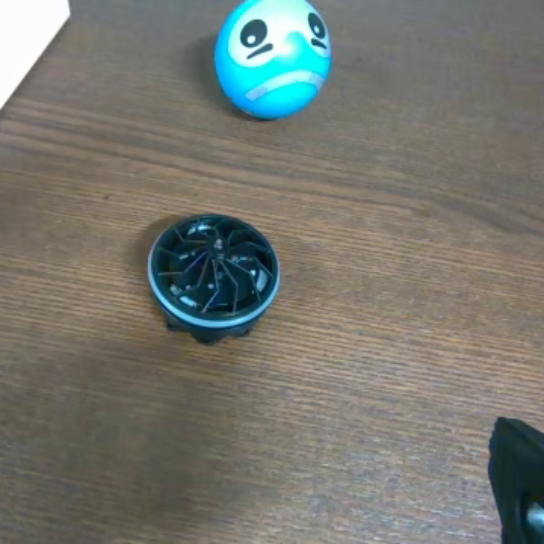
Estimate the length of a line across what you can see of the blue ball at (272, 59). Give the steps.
True size: about 5.7 cm
Edge pixels: (215, 59), (330, 59)
Size in pixels = 330 - 215 = 115 px
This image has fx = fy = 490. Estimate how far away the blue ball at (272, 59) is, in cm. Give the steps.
Depth = focal length * true size / size in pixels = 490 * 5.7 / 115 = 24.3 cm
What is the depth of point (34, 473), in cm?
17.2
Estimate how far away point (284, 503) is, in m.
0.175
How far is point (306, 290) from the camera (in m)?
0.222
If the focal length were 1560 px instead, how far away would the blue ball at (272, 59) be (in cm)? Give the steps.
Depth = focal length * true size / size in pixels = 1560 * 5.7 / 115 = 77.3 cm
